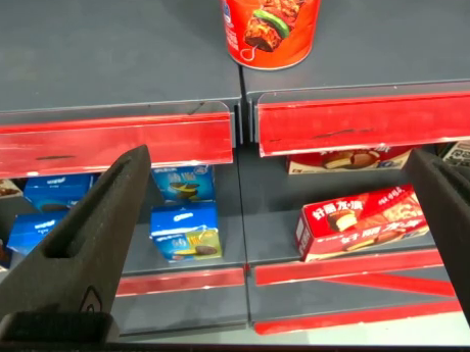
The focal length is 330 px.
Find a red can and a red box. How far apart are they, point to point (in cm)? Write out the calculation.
Red can: pixel (271, 11), depth ≈ 23.1 cm
Red box: pixel (350, 223), depth ≈ 52.6 cm
Offset across the image ≈ 24.2 cm
Depth offset = 52.6 - 23.1 = 29.5 cm
Total distance = sqrt(offset across the image^2 + depth offset^2) = sqrt(24.2^2 + 29.5^2) = 38.2 cm
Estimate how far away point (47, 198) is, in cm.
51.4
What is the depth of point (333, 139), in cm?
27.6
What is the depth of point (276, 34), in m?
0.246
